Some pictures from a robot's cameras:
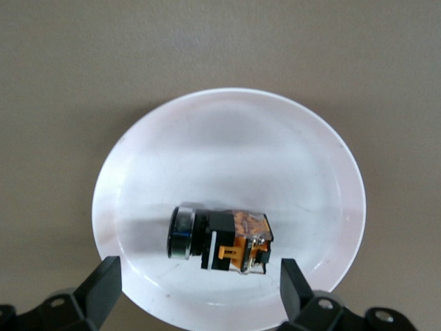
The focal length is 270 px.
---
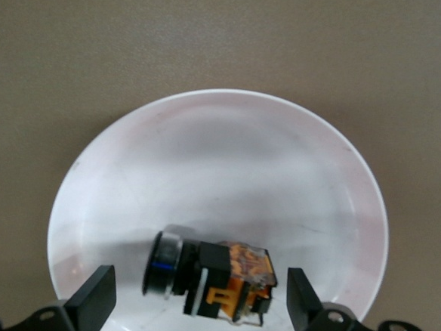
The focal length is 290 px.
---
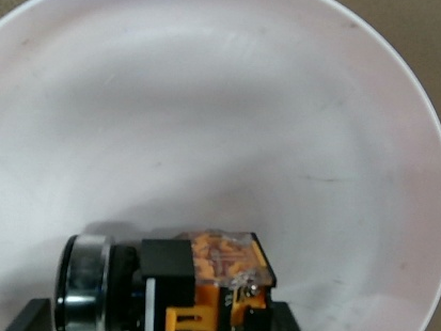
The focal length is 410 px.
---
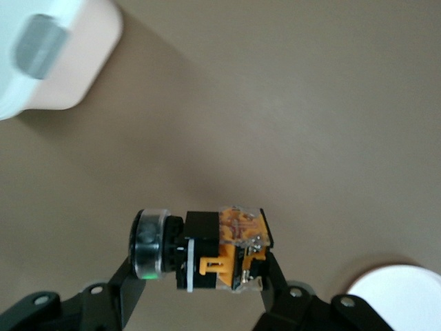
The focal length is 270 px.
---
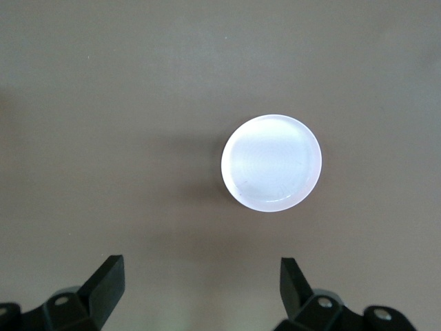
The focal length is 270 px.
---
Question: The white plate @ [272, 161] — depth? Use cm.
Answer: ~50.8 centimeters

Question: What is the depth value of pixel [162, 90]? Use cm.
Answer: ~47.6 centimeters

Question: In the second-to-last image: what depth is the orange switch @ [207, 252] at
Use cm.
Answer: ~11.8 centimeters

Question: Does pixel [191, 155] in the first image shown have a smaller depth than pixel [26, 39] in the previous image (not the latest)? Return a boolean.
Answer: True

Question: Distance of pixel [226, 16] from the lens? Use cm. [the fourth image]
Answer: ~41.0 centimeters

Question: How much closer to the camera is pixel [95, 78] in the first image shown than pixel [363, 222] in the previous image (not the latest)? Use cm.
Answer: 24.8 centimeters

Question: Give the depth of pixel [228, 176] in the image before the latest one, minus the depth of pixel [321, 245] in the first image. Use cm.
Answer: 22.9 centimeters

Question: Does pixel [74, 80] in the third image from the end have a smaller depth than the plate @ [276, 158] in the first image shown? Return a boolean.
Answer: True

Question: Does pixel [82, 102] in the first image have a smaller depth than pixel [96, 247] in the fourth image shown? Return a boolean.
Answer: True

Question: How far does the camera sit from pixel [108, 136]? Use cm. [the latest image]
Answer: ~49.7 centimeters

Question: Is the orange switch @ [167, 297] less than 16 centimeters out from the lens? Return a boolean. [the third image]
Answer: True

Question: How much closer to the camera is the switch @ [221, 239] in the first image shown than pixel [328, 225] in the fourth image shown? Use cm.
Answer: 26.1 centimeters

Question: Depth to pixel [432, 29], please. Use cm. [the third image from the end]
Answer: ~14.9 centimeters

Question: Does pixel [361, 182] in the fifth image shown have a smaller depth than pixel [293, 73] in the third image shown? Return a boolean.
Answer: False

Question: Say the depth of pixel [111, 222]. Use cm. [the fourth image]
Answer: ~46.7 centimeters

